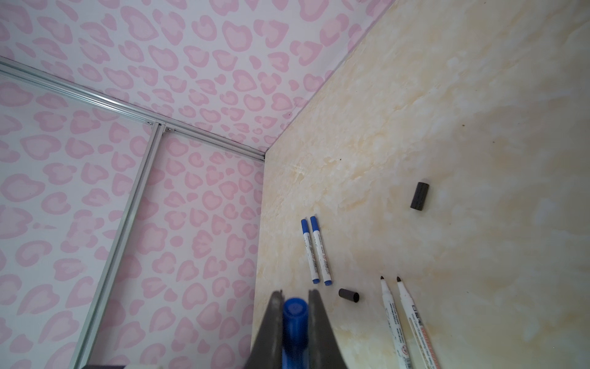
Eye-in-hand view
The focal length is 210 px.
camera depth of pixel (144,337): 56.3 cm
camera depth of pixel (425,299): 24.9 cm
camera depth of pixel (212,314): 66.1 cm
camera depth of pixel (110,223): 60.3 cm
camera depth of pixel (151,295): 59.9 cm
